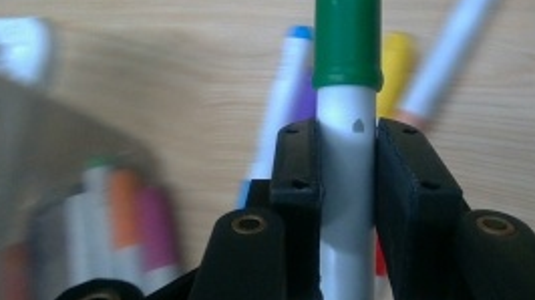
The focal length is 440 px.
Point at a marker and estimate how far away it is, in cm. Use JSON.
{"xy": [344, 49], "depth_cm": 9.2}
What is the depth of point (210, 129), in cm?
26.3
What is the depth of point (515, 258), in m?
0.063
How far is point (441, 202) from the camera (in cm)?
7.4
